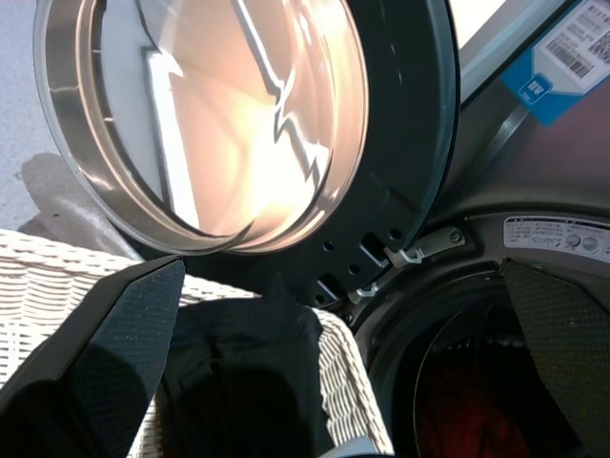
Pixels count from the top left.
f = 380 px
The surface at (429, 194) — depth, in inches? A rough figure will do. Around 11 inches.
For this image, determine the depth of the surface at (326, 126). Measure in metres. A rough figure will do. Around 0.28 metres.
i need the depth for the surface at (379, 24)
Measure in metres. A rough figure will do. Around 0.24 metres.
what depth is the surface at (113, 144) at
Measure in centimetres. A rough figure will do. Around 37 centimetres.
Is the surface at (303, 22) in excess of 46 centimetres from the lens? No.
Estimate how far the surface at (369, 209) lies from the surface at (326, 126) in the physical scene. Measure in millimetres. Around 74 millimetres.
